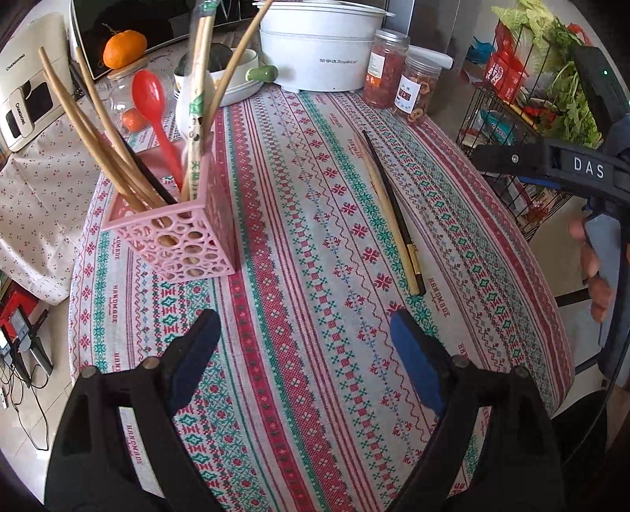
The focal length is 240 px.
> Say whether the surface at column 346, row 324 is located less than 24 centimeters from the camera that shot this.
Yes
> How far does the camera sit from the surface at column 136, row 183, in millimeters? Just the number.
134
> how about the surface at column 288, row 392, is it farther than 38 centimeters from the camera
No
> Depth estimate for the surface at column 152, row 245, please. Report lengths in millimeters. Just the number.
151
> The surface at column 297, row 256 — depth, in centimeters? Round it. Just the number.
22
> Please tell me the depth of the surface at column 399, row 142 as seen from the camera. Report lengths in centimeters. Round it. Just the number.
32
